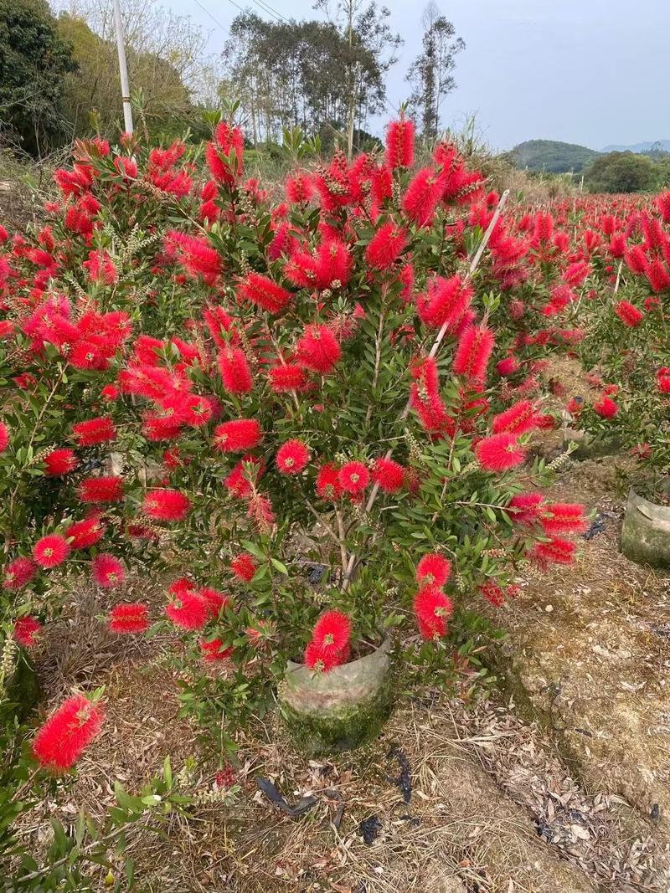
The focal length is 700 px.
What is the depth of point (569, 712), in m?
1.923
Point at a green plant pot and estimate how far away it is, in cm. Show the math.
Pixel: (337, 703)
Opposite edges: (286, 727), (392, 677)
Size in the image = √((392 − 286)² + (727 − 677)²) = 117 px
Physical size ≈ 28.5 cm
Distance from the camera = focal length × physical size / size in the image = 700 × 28.5 / 117 = 170.5 cm
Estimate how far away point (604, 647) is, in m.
2.136
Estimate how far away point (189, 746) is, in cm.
181.0
